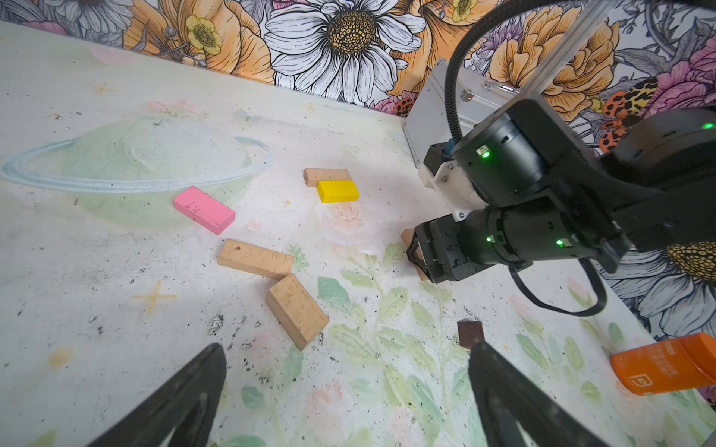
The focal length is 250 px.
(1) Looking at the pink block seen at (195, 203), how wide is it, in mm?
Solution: Something like 31 mm.
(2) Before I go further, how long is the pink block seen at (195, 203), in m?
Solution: Maybe 0.064 m.
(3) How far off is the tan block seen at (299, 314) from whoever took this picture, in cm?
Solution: Roughly 23.8 cm.
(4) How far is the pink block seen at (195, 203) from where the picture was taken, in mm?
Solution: It's about 287 mm away.
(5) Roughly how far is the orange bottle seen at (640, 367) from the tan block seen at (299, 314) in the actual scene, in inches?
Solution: The distance is about 19.2 in.
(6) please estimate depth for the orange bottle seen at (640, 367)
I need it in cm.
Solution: Estimated at 35.7 cm.
